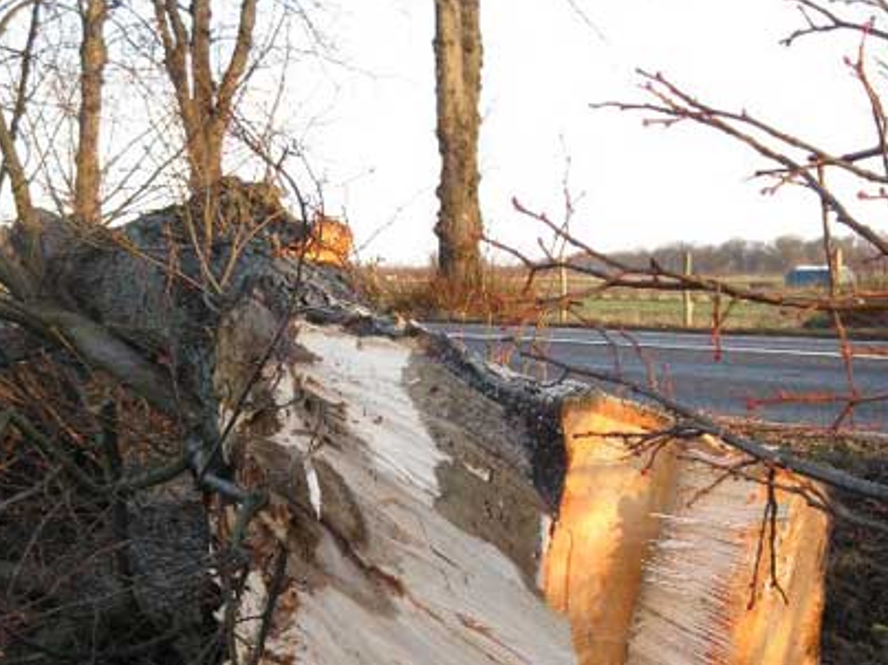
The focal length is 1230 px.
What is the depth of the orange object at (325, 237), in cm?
341.9
